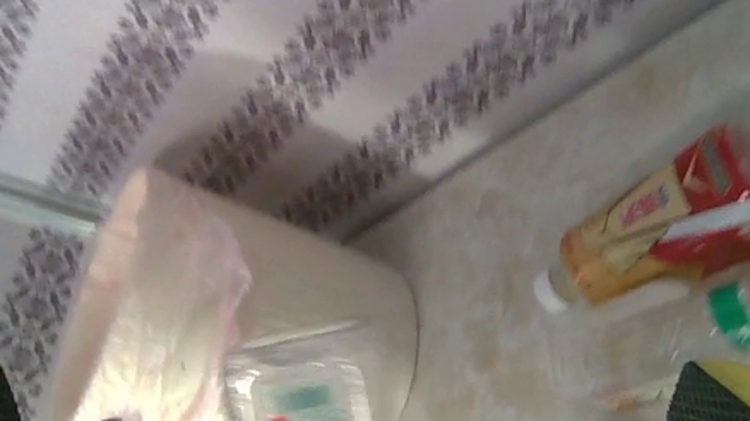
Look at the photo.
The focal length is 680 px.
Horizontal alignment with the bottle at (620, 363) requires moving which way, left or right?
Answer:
Right, judging by the image.
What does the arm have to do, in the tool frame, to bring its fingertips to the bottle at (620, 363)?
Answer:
It's 0.194 meters to the right, 0.268 meters down and 0.281 meters forward.
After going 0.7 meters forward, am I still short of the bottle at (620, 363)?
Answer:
No
